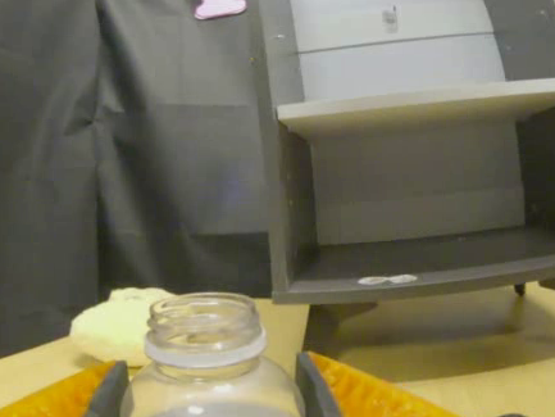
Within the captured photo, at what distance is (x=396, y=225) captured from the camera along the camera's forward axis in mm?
731

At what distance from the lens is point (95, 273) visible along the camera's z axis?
119.7cm

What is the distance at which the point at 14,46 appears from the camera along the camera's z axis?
96.0 centimetres

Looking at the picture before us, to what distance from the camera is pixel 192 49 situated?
1223mm

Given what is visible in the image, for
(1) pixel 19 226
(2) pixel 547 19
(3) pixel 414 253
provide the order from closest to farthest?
(2) pixel 547 19 → (3) pixel 414 253 → (1) pixel 19 226

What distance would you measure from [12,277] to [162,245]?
1.527 feet

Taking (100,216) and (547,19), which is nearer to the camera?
(547,19)

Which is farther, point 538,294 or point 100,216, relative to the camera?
point 100,216

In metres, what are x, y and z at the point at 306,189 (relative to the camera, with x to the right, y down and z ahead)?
(0.049, -0.035, 0.671)

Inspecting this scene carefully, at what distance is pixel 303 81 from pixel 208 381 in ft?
2.31

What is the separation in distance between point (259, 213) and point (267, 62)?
2.422 feet

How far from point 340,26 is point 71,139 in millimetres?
899

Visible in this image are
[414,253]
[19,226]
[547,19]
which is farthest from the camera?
[19,226]

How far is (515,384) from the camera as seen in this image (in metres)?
0.39

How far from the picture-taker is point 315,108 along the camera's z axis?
1.430 feet

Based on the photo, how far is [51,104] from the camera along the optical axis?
3.610 feet

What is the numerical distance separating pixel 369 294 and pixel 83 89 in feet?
3.93

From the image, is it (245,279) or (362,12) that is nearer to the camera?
(362,12)

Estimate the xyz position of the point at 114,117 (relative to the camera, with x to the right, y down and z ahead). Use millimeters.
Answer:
(-530, -332, 1230)

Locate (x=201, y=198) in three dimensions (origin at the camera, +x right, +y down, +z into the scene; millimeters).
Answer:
(-221, -33, 1189)

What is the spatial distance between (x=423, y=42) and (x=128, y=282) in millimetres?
1118

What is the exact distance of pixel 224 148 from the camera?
3.876 ft

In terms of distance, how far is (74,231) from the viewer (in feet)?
3.76
